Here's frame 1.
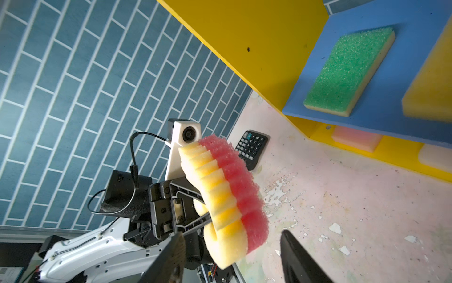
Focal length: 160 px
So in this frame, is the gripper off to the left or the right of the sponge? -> left
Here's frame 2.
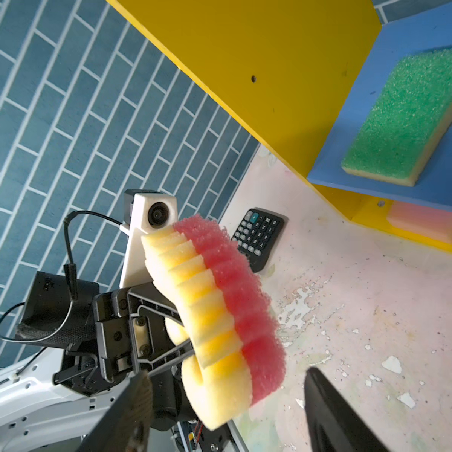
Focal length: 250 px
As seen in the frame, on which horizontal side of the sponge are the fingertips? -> left
